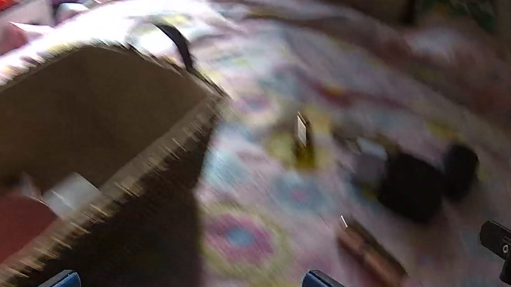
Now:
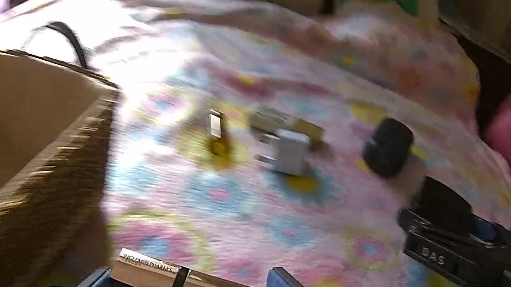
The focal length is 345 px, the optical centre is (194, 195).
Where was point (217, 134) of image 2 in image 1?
[303, 140]
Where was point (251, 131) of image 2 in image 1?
[333, 138]
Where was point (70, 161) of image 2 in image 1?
[179, 156]
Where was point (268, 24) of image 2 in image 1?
[352, 32]
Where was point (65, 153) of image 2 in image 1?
[177, 149]
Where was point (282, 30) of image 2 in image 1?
[365, 40]
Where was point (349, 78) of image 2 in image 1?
[426, 93]
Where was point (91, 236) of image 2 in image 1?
[183, 222]
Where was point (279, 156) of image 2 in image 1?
[357, 167]
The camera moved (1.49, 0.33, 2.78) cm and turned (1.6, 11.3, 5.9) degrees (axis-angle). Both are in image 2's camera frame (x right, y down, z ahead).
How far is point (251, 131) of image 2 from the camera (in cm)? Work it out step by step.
Match in image 1: (333, 138)
Lens distortion: too large to triangulate
Estimated depth ~ 35.3 cm
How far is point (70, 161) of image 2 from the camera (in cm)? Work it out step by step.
Match in image 1: (179, 156)
Lens distortion: too large to triangulate
Estimated depth ~ 17.7 cm
